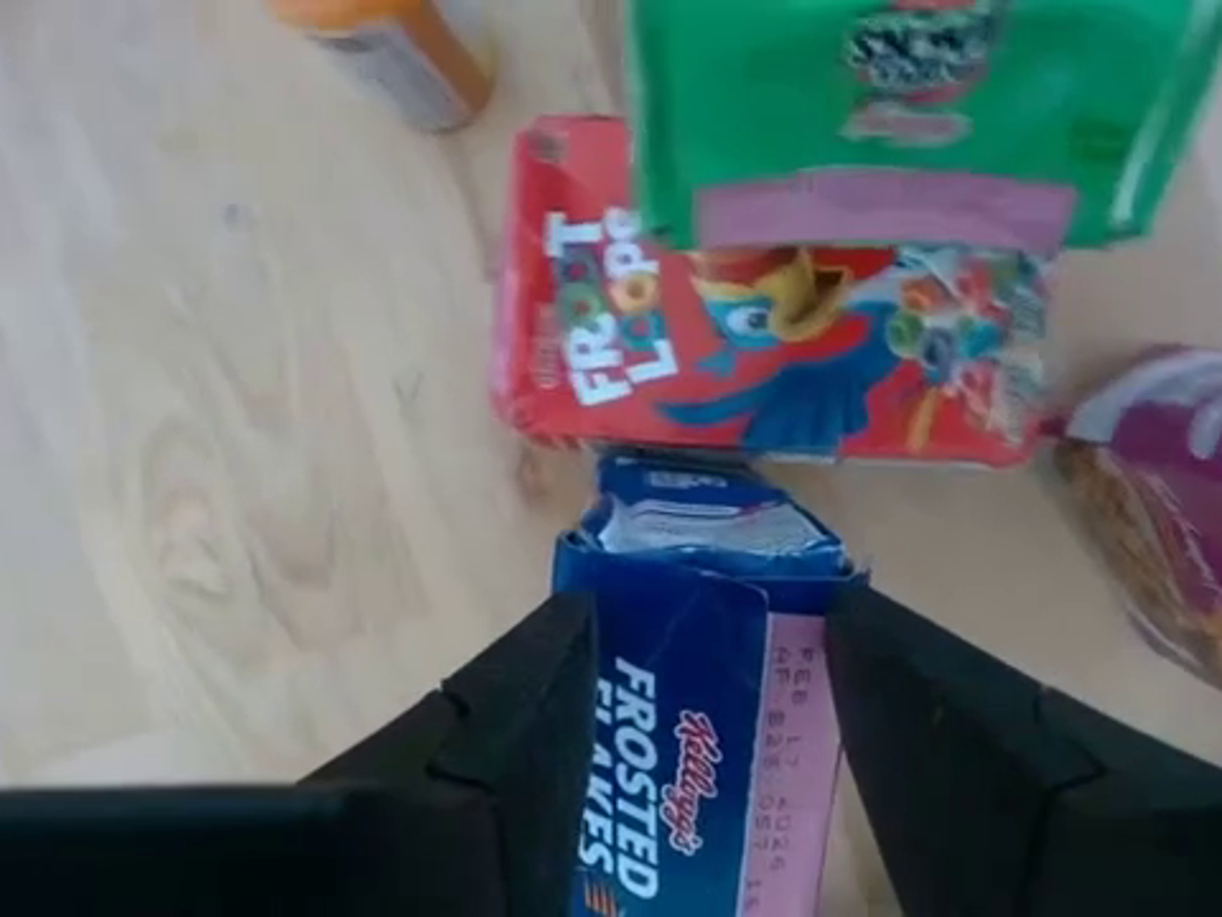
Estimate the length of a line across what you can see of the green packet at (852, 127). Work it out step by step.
Actual span: about 7.3 cm
Edge pixels: (635, 127), (1190, 127)
Apparent span = 1190 - 635 = 555 px
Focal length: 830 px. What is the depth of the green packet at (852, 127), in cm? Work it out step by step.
Depth = focal length * actual span / apparent span = 830 * 7.3 / 555 = 10.9 cm
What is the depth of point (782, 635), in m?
0.104
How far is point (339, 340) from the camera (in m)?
0.228
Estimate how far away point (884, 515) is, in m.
0.227
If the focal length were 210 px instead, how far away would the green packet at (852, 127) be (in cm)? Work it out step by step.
Depth = focal length * actual span / apparent span = 210 * 7.3 / 555 = 2.8 cm
